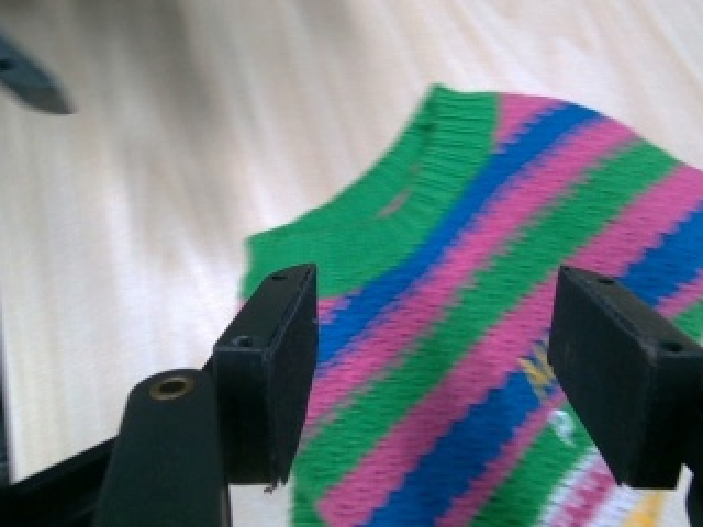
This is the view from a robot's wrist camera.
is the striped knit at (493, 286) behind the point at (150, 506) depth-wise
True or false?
True.
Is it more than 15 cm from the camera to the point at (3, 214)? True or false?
True.
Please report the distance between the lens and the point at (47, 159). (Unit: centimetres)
The point at (47, 159) is at a depth of 21.1 cm.
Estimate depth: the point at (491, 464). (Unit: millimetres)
The distance between the lens and the point at (491, 464) is 144 mm.
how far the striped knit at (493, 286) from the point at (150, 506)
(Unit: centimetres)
In the real scene, the striped knit at (493, 286) and the point at (150, 506) are separated by 13.3 cm, point to point.
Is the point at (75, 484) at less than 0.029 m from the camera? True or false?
False.
